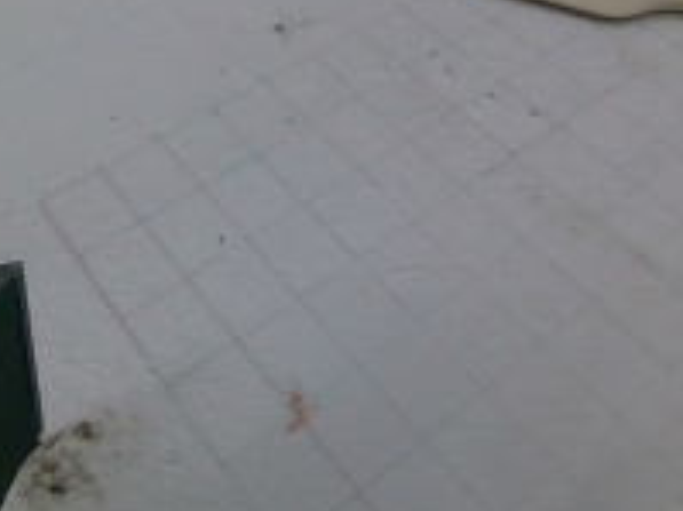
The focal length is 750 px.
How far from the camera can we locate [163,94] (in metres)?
0.232

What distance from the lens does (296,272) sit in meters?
0.195

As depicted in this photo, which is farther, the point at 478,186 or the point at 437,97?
the point at 437,97

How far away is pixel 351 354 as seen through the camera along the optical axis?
182 millimetres

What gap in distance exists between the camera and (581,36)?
25.1 cm

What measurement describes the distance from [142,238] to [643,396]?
13.3cm

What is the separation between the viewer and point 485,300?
0.628 ft

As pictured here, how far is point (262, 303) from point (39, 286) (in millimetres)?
59

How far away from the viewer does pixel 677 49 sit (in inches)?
9.72

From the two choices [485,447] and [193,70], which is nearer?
[485,447]

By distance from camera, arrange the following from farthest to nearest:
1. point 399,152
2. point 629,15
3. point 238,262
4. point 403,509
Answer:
1. point 629,15
2. point 399,152
3. point 238,262
4. point 403,509

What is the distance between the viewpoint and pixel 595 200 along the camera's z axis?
8.28 inches

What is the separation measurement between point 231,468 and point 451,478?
0.049 meters

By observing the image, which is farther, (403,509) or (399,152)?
(399,152)

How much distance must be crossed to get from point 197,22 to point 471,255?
12.7 cm

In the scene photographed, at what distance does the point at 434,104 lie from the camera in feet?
0.758

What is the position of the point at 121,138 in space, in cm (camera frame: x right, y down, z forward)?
(-6.6, -3.5, 22.1)

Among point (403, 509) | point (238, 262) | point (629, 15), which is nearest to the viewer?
point (403, 509)

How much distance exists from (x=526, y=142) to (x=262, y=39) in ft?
0.306

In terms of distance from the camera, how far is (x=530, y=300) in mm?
192

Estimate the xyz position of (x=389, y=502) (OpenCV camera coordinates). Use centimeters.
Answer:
(1.0, 5.4, 16.2)

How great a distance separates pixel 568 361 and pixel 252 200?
9.3 cm

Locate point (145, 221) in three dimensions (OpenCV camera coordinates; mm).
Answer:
(-54, -9, 204)
